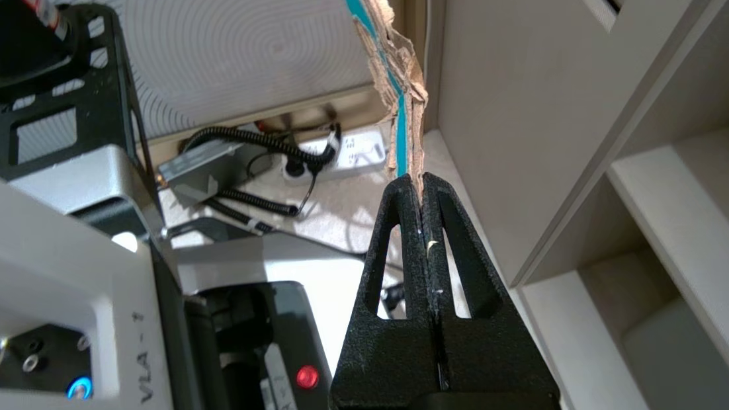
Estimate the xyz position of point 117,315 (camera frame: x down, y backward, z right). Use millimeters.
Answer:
(69, -273, -153)

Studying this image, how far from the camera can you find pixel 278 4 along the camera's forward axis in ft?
2.436

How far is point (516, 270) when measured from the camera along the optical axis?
73.9cm

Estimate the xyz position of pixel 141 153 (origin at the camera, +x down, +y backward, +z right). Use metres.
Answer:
(-0.048, -0.413, -0.211)

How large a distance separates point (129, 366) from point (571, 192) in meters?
0.452

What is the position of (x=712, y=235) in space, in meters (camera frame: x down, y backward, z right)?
(0.028, -0.376, 0.318)

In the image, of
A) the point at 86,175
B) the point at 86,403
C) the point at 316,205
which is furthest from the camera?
the point at 316,205

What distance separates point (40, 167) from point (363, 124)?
74.4 centimetres

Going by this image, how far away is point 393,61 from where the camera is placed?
5.56 inches

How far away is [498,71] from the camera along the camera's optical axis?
586mm

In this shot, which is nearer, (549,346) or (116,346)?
(116,346)

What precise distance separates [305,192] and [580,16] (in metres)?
0.682

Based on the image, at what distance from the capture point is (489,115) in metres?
0.666

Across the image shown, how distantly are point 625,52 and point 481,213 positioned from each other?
548mm

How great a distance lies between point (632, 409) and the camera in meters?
0.671

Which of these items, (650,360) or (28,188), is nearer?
(28,188)

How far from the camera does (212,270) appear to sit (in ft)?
2.040

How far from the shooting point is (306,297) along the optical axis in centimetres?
58.7

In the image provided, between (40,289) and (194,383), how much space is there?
0.131 m

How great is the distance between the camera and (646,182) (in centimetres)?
40.7

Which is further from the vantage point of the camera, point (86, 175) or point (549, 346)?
point (549, 346)

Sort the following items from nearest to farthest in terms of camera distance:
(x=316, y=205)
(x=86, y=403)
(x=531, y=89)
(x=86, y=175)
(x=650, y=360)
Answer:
(x=86, y=403) → (x=86, y=175) → (x=531, y=89) → (x=650, y=360) → (x=316, y=205)

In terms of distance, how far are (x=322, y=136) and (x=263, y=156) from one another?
5.66 inches
